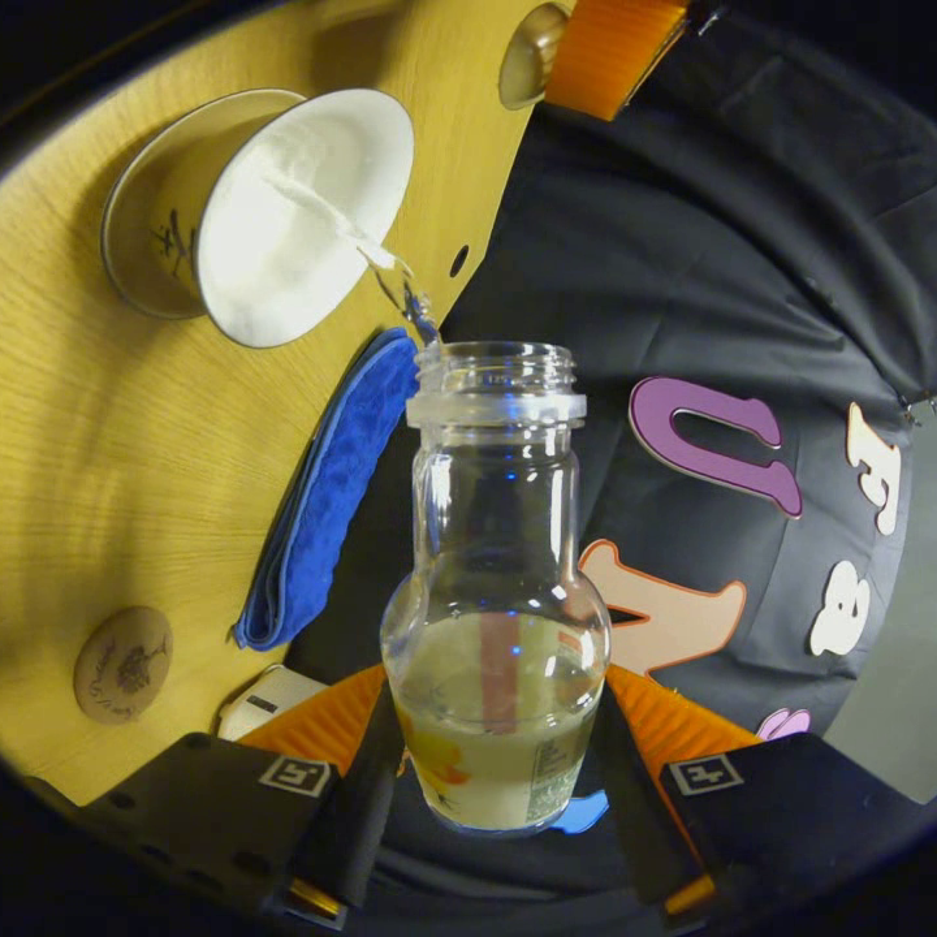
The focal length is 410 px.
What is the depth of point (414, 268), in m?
0.38
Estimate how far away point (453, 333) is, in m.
0.64
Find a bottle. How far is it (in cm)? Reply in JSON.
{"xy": [493, 622], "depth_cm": 9.1}
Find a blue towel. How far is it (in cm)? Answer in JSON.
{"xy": [378, 385], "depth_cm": 35.0}
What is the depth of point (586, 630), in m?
0.10
